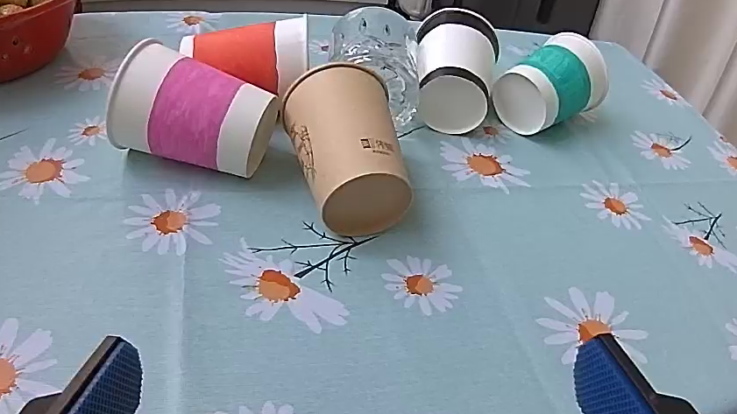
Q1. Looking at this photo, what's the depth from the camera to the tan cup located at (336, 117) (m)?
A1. around 0.301 m

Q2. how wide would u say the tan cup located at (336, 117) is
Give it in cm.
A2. around 5.6 cm

